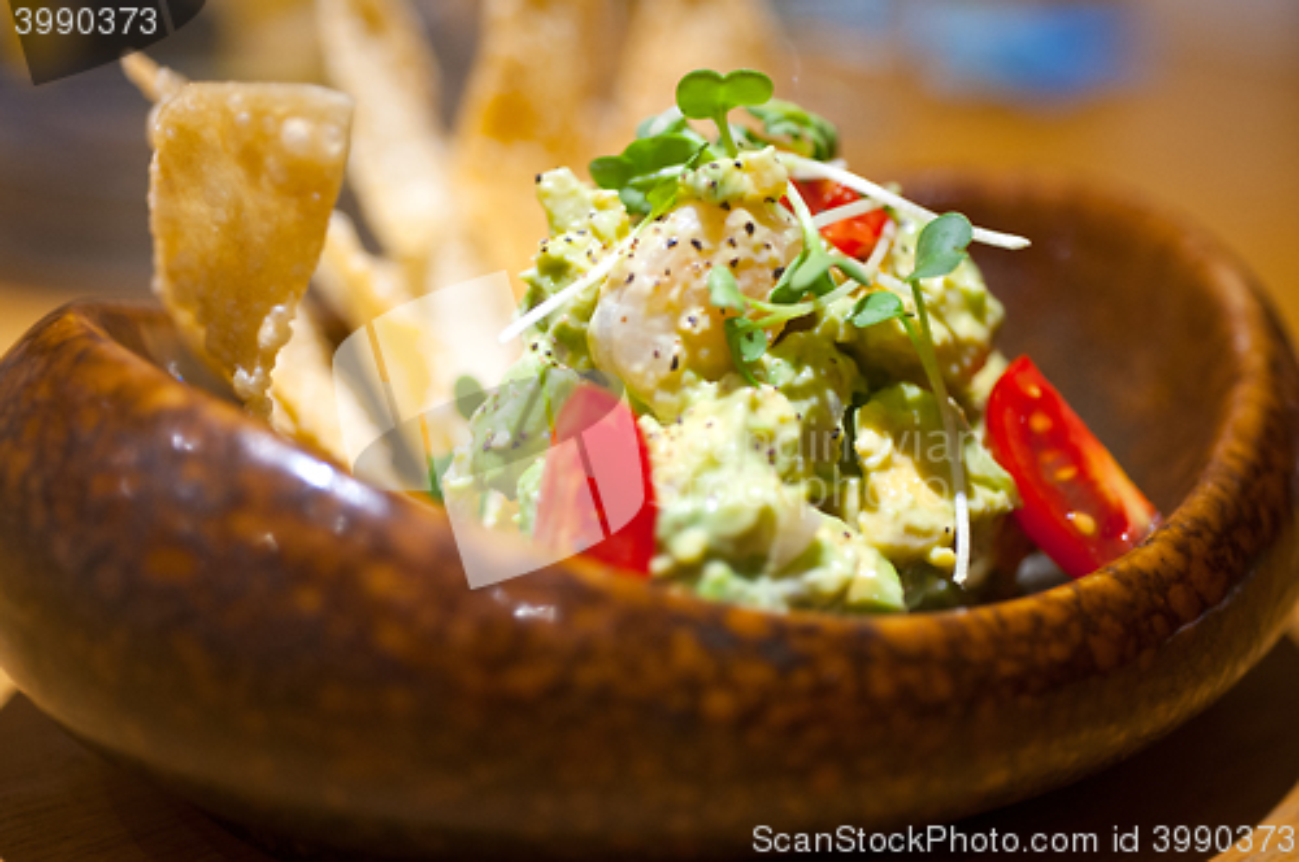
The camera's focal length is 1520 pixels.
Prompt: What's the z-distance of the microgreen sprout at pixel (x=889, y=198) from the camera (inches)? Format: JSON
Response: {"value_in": 7.6}

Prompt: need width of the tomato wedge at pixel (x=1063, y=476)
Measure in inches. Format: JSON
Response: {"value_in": 0.6}

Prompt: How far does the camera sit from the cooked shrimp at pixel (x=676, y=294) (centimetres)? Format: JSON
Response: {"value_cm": 17.4}

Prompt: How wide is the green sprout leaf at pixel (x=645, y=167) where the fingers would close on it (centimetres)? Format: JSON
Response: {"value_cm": 0.8}

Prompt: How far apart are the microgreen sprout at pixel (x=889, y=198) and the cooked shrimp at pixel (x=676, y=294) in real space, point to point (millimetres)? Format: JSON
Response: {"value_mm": 36}

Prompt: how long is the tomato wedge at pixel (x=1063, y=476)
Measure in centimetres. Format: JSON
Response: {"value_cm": 2.8}

